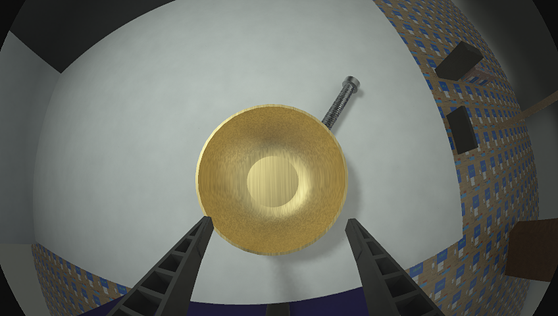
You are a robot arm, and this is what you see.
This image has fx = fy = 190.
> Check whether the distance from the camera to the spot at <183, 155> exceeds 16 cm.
Yes
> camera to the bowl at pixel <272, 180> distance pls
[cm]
Approx. 22.1 cm
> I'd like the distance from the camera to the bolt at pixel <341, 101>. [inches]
Approx. 8.9 in
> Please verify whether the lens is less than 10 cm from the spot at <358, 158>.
No
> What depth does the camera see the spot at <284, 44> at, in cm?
Approx. 27.6 cm
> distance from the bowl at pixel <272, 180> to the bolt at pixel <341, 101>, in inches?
Approx. 5.3 in
